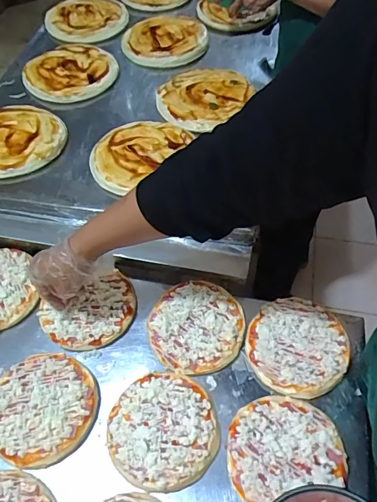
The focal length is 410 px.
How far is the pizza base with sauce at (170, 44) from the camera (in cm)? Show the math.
Edges: (121, 43), (208, 42)
Physical size ≈ 21.5 cm
Size in the image = √((208 - 121)² + (43 - 42)²) = 87 px
Distance = focal length × physical size / size in the image = 410 × 21.5 / 87 = 101.3 cm
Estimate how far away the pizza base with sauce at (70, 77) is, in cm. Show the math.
Edges: (22, 81), (118, 65)
Physical size ≈ 22.2 cm
Size in the image = √((118 - 22)² + (81 - 65)²) = 97 px
Distance = focal length × physical size / size in the image = 410 × 22.2 / 97 = 93.8 cm
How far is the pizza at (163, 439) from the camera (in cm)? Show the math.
Edges: (163, 372), (163, 493)
Physical size ≈ 16.3 cm
Size in the image = 493 - 372 = 121 px
Distance = focal length × physical size / size in the image = 410 × 16.3 / 121 = 55.2 cm
